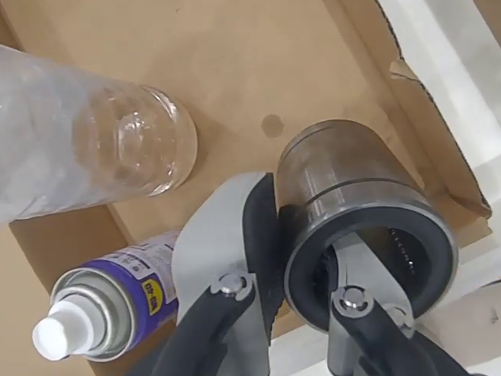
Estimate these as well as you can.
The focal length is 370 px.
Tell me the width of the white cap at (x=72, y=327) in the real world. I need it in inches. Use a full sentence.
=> The white cap at (x=72, y=327) is roughly 1.1in across.
